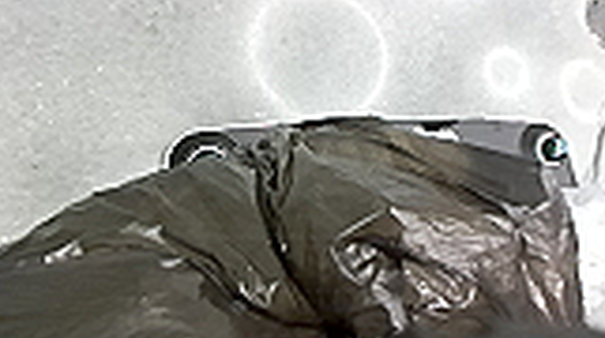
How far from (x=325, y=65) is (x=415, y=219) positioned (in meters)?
0.744

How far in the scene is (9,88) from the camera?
64.0 cm

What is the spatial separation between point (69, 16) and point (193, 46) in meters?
0.238

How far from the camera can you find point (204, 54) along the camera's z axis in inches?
29.11

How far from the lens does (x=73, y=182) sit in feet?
2.151

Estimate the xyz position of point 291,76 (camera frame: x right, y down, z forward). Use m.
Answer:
(-0.026, -0.213, 0.789)

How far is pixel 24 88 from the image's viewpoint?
646 mm

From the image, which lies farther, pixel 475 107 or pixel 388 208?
pixel 475 107

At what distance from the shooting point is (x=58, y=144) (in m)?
0.655

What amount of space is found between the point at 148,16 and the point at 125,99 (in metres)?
0.182

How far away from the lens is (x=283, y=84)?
0.784 metres

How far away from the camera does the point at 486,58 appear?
94.2cm

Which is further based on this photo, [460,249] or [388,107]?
[388,107]

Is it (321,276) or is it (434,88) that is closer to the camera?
(321,276)

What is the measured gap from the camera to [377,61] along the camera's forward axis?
2.801 feet

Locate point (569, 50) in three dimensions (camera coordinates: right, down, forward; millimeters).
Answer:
(788, -350, 1014)

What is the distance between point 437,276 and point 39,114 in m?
0.779
